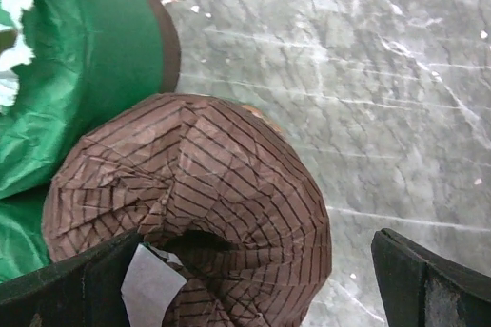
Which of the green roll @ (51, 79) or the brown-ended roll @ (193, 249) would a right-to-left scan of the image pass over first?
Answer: the brown-ended roll
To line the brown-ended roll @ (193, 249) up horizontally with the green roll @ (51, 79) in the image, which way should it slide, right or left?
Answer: left
